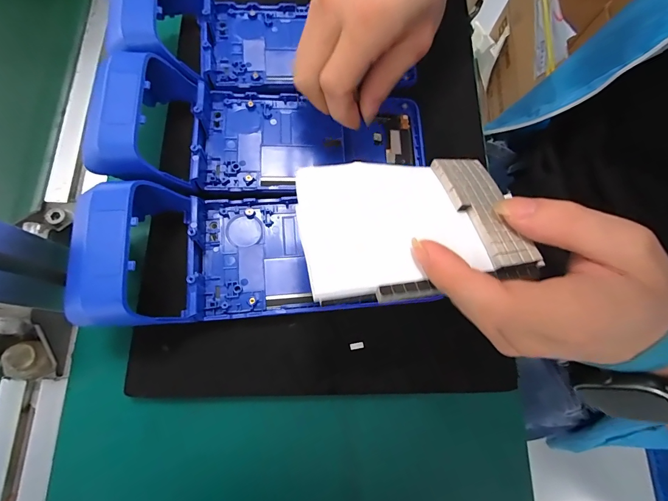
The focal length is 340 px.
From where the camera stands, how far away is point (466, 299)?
0.466ft

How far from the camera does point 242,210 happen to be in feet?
0.778

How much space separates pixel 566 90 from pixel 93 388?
0.460 m

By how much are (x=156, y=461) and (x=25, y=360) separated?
0.324 feet

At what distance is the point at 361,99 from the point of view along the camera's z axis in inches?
8.89

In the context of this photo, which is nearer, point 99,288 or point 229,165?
point 99,288

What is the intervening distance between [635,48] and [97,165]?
1.259 feet

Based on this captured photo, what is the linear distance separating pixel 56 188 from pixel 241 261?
0.152 meters

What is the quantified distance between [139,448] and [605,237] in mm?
286

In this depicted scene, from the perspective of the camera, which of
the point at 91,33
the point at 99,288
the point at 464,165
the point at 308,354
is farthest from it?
the point at 91,33

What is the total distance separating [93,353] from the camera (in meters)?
0.220

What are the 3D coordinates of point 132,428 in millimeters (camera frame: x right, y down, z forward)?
(-128, 113, 218)

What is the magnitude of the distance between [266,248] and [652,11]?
0.318 metres

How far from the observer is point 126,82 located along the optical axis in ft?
0.676

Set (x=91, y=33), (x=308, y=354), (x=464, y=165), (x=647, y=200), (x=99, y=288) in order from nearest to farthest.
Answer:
(x=99, y=288) < (x=464, y=165) < (x=308, y=354) < (x=647, y=200) < (x=91, y=33)

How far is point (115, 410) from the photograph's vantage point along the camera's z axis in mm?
219

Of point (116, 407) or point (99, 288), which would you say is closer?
point (99, 288)

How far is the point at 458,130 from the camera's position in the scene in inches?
11.55

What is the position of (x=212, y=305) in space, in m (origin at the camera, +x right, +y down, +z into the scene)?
(-0.077, 0.035, 0.217)

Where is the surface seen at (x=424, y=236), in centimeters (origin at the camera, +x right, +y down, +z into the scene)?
(4.7, -0.7, 17.7)

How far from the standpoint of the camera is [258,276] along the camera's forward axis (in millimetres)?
226

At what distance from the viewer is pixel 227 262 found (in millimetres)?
227

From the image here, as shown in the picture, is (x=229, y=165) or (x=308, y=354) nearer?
(x=308, y=354)
